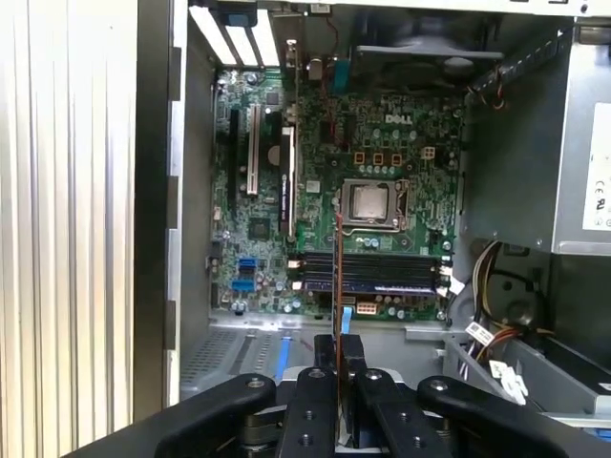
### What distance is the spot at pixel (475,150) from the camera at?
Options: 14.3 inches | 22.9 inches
14.3 inches

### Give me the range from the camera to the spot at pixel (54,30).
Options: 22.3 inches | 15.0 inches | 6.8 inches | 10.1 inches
15.0 inches

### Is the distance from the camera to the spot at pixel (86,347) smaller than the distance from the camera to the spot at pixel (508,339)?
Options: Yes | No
No

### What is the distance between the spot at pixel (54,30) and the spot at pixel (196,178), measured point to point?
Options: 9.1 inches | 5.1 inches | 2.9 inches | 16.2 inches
9.1 inches

